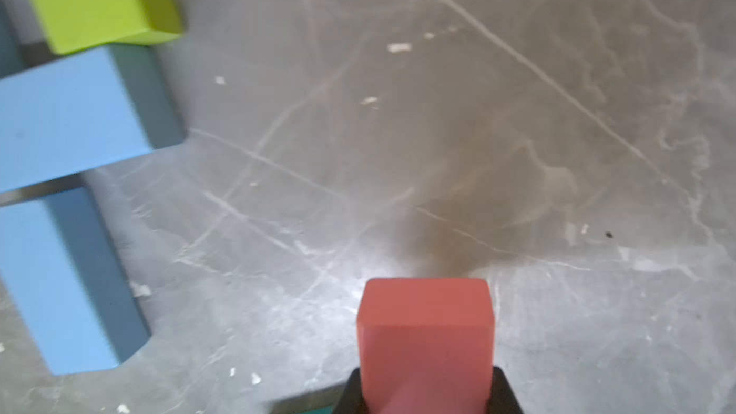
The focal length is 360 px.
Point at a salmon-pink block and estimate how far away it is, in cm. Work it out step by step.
Pixel: (425, 322)
Edges: (362, 388), (490, 388)
Span in pixels = 490 - 362 = 128 px
True span ~ 2.7 cm
Depth = focal length * true span / span in pixels = 360 * 2.7 / 128 = 7.6 cm
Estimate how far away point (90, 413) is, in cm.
15.4
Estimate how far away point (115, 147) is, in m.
0.11
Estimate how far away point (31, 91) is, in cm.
10.5
